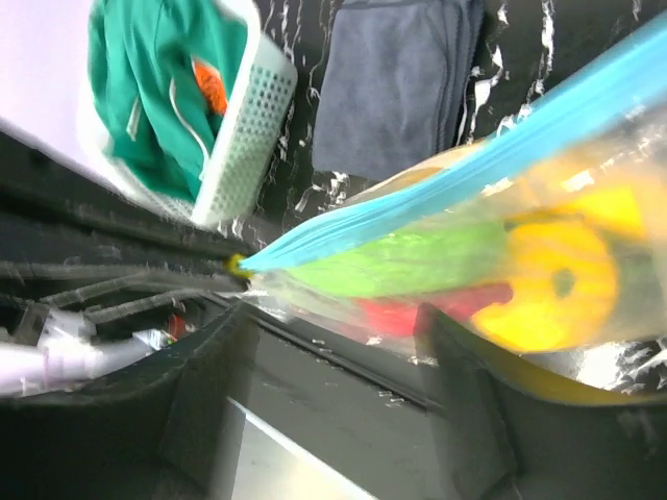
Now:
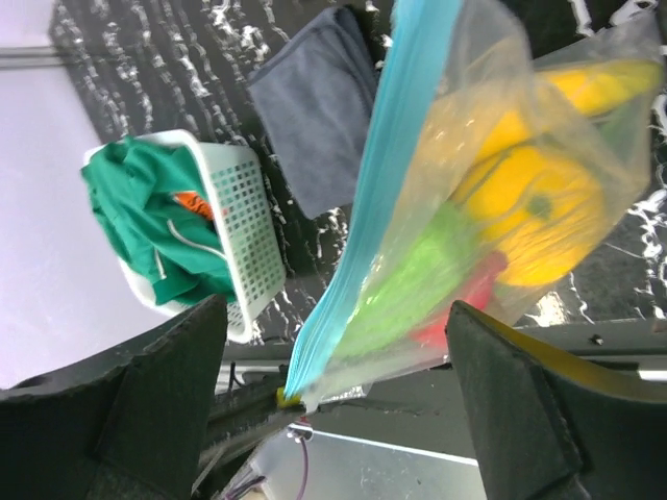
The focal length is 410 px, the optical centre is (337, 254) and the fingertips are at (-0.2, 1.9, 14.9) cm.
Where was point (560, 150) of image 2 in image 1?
[607, 252]
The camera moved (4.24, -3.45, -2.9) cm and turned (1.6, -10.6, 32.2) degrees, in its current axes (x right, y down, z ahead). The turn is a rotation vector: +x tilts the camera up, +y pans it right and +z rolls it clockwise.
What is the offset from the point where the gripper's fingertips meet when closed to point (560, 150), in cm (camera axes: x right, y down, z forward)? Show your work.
Match in image 1: (607, 252)
Lens distortion: small
Corrected for the turn = (607, 252) rotated by (-1.6, 10.6, -32.2) degrees = (678, 76)
Disparity in x = 678 - 560 = 118 px
Pixels from centre = 678 - 337 = 341 px
Depth = (focal length * move right - pixels from centre * move ahead) / disparity = (410 * 4.24 - 341 * (-2.9)) / 118 = (1738.4 - (-988.9)) / 118 = 2727.3 / 118 = 23.1 cm
Right of the camera = (x - centre x) * depth / focal length = (560 - 337) * 23.1 / 410 = 12.6 cm
Down from the camera = (y - centre y) * depth / focal length = (150 - 254) * 23.1 / 410 = -5.9 cm
Offset = (right, down, depth) - fingertips = (12.6, -5.9, 23.1) - (-0.2, 1.9, 14.9) = (12.8, -7.8, 8.2) cm
Would closing now pinch that exact spot? no
